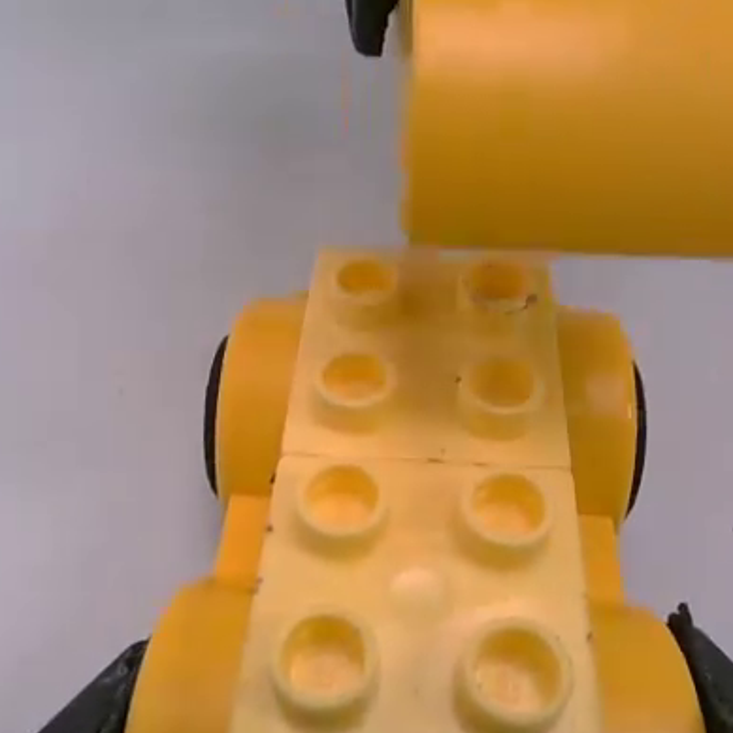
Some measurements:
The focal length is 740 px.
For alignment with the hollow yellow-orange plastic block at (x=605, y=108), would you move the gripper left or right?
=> Pretty sure it's right.
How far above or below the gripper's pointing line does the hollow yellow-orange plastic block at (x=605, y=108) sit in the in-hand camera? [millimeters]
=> About 69 mm up.
